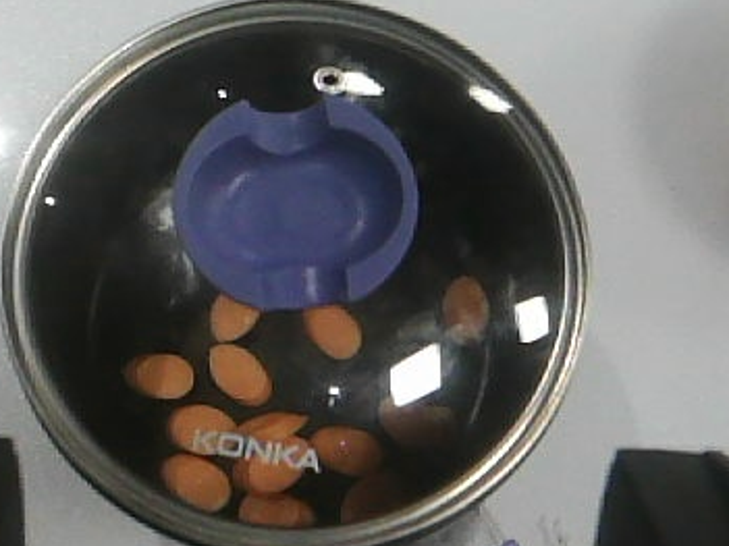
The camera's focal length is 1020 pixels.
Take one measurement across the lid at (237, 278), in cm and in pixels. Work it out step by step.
True span ≈ 16.8 cm
Edges: (5, 278), (584, 278)
Span in the image = 584 - 5 = 579 px
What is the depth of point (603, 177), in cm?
40.3
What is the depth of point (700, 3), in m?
0.427
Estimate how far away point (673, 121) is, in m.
0.412
